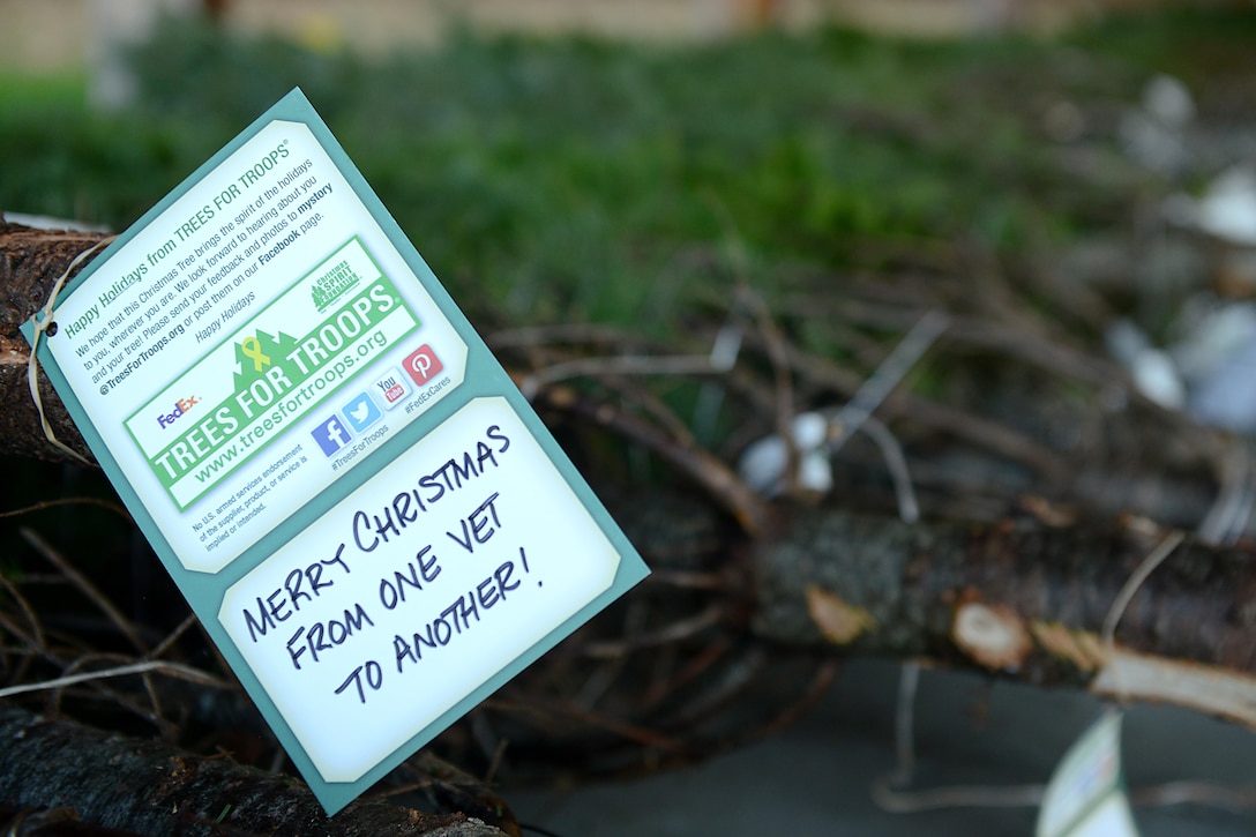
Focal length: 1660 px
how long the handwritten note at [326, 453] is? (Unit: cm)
14.5
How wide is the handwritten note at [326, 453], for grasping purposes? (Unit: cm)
9.4
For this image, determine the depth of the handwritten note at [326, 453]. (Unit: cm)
40.6
